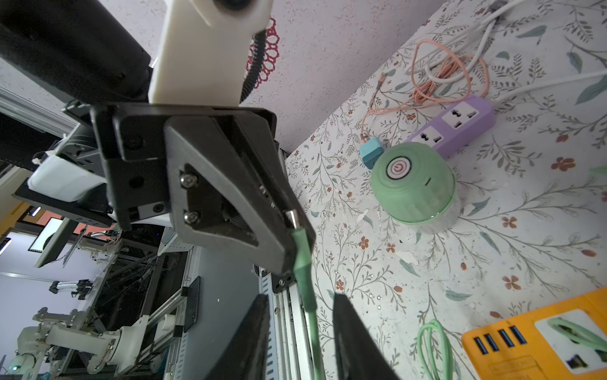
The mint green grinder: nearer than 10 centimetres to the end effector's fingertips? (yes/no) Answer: no
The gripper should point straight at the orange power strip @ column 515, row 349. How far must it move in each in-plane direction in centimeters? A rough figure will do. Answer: 19 centimetres right, 12 centimetres down
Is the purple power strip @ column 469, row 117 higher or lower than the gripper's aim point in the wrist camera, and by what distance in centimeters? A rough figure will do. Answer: 3 centimetres up
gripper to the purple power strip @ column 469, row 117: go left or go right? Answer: right
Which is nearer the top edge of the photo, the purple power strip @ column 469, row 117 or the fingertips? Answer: the purple power strip @ column 469, row 117
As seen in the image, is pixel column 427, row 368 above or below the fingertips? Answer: below
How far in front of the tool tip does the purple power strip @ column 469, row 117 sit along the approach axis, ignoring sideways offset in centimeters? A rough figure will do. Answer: 25 centimetres
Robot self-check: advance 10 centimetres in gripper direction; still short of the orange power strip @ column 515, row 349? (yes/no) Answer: no
